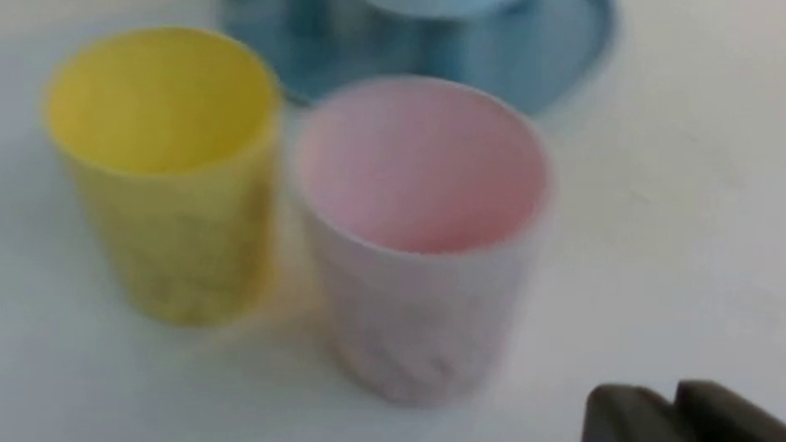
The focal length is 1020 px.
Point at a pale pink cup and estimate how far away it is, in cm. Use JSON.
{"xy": [422, 176], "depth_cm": 35.2}
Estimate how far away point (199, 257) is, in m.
0.35
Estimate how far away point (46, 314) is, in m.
0.40
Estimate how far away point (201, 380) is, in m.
0.37
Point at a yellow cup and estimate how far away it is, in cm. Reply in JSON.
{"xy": [159, 113], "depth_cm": 38.6}
